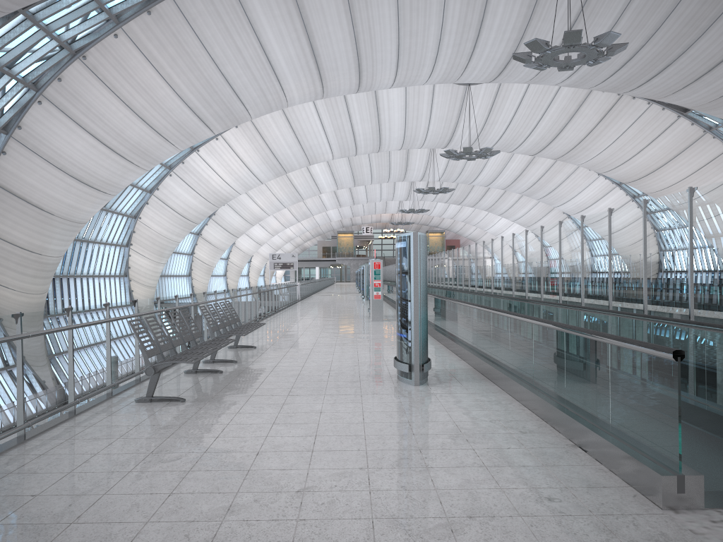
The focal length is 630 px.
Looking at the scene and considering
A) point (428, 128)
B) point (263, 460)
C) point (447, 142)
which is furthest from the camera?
point (447, 142)

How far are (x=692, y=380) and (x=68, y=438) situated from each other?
18.2 ft

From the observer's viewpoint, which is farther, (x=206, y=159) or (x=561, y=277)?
(x=206, y=159)

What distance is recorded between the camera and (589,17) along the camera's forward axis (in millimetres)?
27636

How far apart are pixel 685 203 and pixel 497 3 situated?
2333 cm

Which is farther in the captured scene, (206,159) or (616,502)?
(206,159)

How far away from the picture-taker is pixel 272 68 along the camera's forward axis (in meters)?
28.7

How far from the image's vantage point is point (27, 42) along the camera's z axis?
886 inches

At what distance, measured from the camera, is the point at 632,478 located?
13.0 feet

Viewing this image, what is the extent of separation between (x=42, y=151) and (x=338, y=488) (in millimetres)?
27913

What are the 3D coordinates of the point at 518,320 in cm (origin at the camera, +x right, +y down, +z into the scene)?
(176, 56, 702)

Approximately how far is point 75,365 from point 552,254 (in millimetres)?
7503

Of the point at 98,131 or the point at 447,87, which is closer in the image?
the point at 98,131

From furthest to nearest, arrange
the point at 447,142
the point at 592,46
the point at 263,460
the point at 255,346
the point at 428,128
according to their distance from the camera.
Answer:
the point at 447,142, the point at 428,128, the point at 592,46, the point at 255,346, the point at 263,460

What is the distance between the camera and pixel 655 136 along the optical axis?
4523 cm

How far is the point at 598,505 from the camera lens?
366 centimetres

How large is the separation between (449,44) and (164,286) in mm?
37222

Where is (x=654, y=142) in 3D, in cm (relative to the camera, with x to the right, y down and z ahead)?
(2143, -936, 4574)

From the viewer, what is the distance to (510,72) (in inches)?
1292

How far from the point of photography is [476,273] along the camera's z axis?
1684 cm

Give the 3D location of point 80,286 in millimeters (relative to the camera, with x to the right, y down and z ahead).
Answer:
(-17558, 950, 39172)

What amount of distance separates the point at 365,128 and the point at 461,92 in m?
7.45

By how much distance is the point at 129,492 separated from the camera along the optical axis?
156 inches
